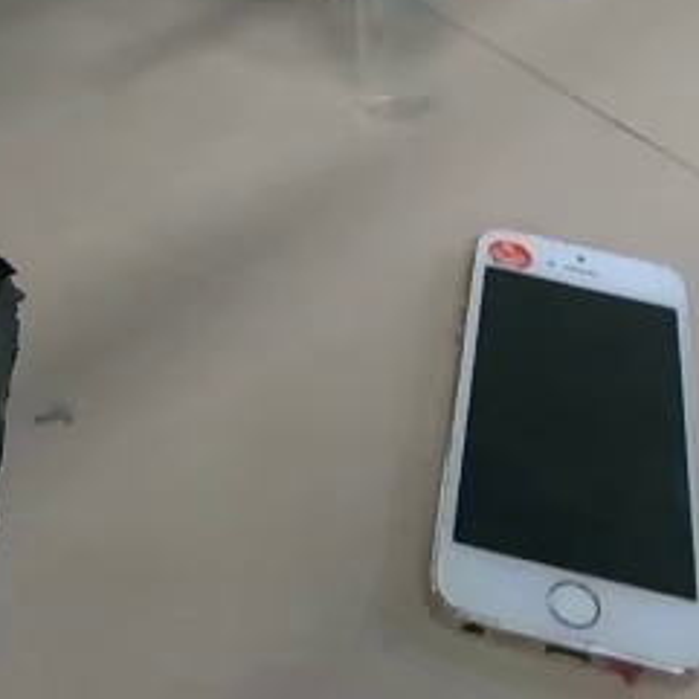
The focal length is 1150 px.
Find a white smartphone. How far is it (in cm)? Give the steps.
Position in the image: (569, 511)
Endpoints: (452, 432), (694, 467)
Apparent size = √((694 − 452)² + (467 − 432)²) = 245 px
Real size ≈ 5.3 cm
Distance from the camera = focal length × real size ÷ apparent size = 1150 × 5.3 ÷ 245 = 24.9 cm
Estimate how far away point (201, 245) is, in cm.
28.4
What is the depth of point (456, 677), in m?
0.207
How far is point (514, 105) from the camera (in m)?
0.349
